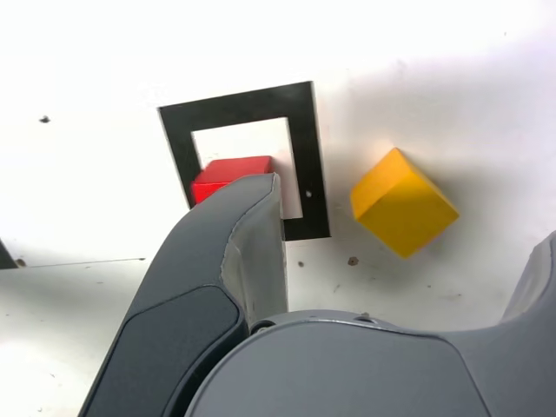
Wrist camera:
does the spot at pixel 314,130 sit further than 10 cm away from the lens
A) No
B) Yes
B) Yes
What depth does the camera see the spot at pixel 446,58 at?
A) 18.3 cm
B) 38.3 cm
A) 18.3 cm
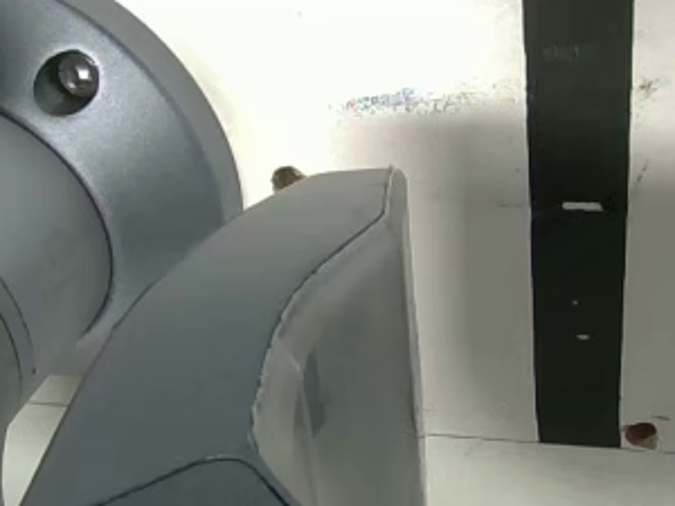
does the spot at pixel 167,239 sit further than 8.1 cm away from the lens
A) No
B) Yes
B) Yes
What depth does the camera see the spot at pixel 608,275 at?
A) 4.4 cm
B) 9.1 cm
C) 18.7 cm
C) 18.7 cm
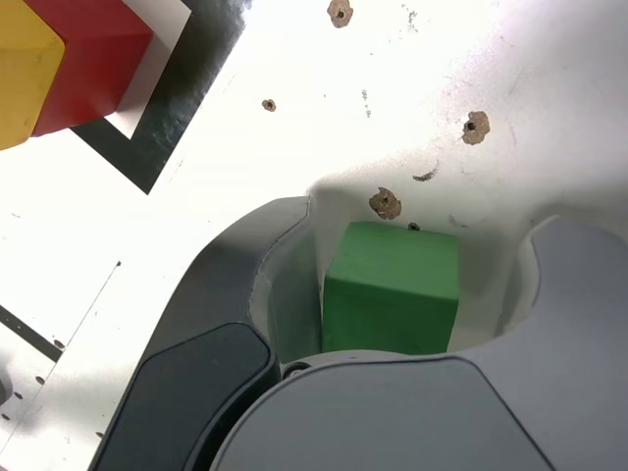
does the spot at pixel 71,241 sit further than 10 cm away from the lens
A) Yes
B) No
A) Yes
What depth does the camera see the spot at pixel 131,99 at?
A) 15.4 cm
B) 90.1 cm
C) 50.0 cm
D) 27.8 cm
A) 15.4 cm
